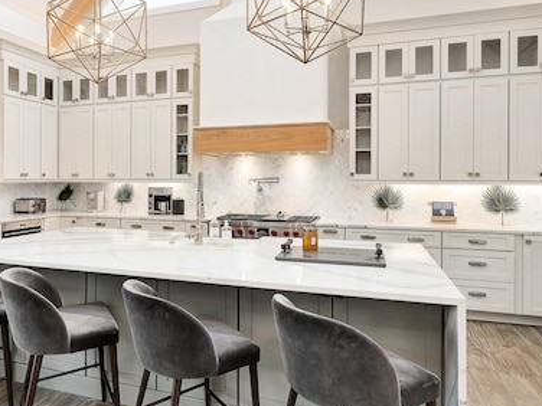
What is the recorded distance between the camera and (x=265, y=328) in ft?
8.13

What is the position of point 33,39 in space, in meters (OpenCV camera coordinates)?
(-3.08, -2.12, 5.61)

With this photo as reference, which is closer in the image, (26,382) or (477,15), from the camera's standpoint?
(26,382)

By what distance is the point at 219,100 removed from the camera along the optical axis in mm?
5062

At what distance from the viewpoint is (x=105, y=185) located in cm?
626

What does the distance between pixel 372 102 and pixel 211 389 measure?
344 centimetres

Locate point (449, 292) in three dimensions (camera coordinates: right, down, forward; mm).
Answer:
(676, 341, 1898)

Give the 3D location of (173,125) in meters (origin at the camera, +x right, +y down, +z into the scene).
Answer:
(-1.21, -0.95, 5.56)

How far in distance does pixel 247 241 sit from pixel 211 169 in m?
2.75

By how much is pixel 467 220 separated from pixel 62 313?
13.5 ft

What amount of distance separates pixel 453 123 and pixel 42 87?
488cm

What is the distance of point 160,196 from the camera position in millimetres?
5791

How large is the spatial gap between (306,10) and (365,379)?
1.60 meters

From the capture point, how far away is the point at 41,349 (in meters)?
2.08

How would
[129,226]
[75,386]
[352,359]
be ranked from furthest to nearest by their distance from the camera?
[129,226]
[75,386]
[352,359]

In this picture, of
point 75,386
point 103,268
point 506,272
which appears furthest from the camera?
point 506,272

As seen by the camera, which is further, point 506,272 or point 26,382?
point 506,272

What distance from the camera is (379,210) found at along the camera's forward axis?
17.4 ft

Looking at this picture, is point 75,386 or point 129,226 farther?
point 129,226

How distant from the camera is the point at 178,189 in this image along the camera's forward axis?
5926 mm

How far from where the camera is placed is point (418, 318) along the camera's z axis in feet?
7.47

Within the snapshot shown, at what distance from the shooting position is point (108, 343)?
225 centimetres

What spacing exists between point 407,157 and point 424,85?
75 cm
